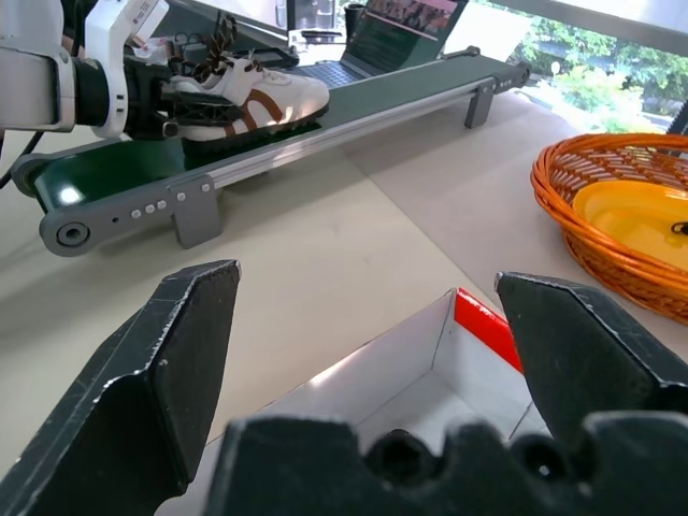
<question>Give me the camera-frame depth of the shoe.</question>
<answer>about 0.375 m</answer>
